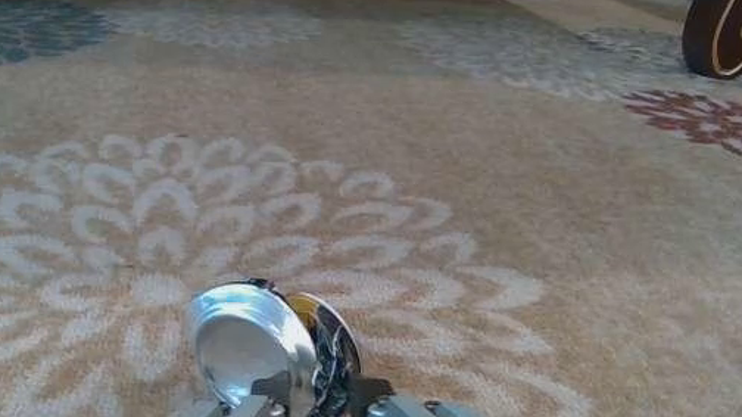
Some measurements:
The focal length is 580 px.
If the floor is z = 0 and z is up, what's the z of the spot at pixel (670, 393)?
0.0 cm.

